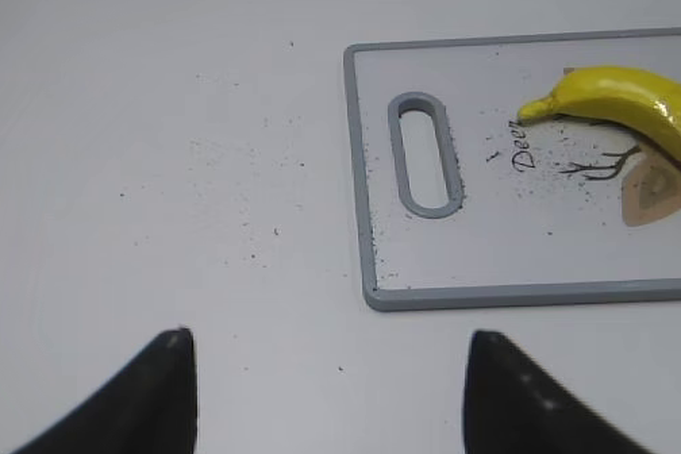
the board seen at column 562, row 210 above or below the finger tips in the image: above
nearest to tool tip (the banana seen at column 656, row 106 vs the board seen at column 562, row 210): the board
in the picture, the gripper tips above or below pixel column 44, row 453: above
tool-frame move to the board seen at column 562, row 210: right: 14.3 cm / down: 7.2 cm / forward: 27.6 cm
